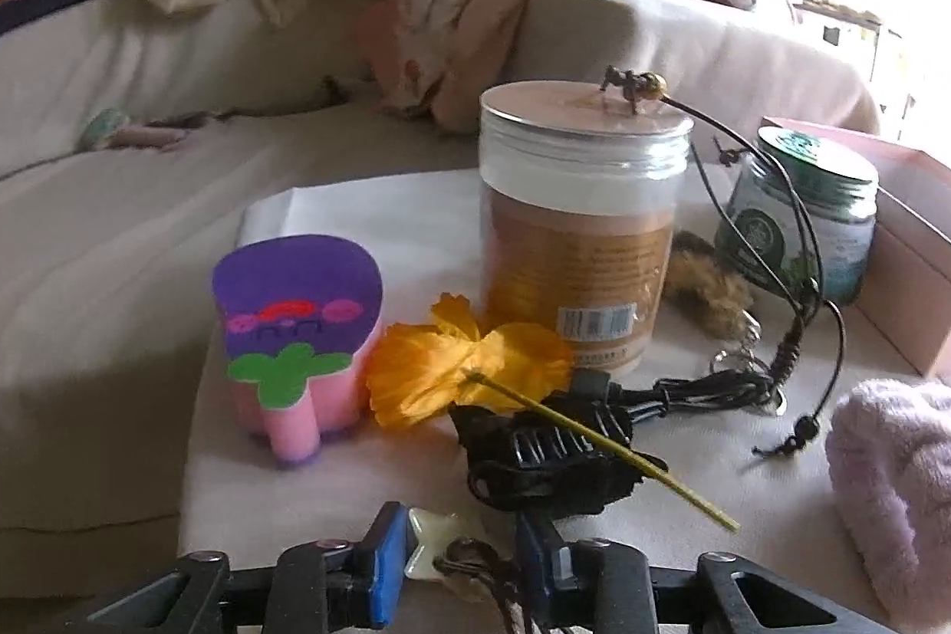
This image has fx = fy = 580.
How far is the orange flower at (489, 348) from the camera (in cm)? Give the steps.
Physical span ≈ 6.8 cm
Opposite edges: (368, 371), (558, 336)
Span in pixels = √((558 − 368)² + (371 − 336)²) = 193 px
Depth = focal length × physical span ÷ span in pixels = 580 × 6.8 ÷ 193 = 20.4 cm
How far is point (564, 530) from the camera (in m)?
0.171
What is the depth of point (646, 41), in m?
0.332
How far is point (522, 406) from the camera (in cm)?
19.2
